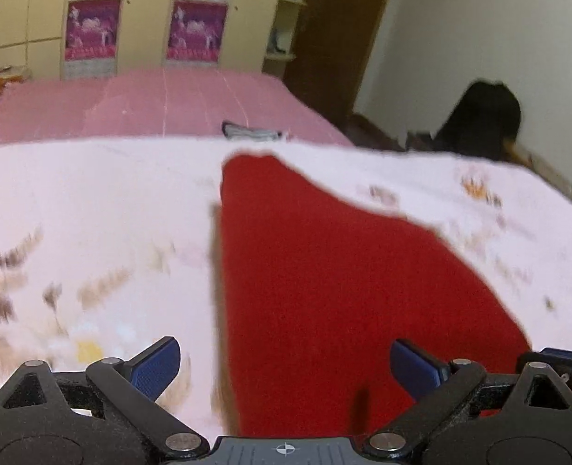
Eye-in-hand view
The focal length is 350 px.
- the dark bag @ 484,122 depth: 198.3 cm
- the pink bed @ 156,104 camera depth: 118.7 cm
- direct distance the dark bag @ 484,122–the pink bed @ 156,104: 199.7 cm
